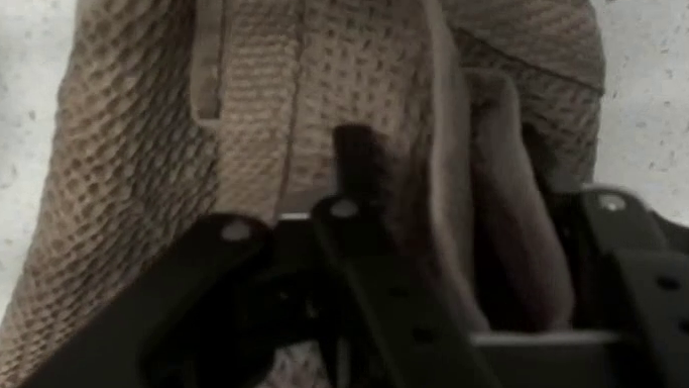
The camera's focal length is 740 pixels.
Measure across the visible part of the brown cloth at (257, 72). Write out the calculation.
Actual size: about 12.5 cm
Edge pixels: (58, 100), (597, 26)
Apparent size = sqrt((597 - 58)^2 + (100 - 26)^2) = 544 px
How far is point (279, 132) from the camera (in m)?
0.162
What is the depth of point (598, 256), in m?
0.108
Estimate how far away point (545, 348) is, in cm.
9.2
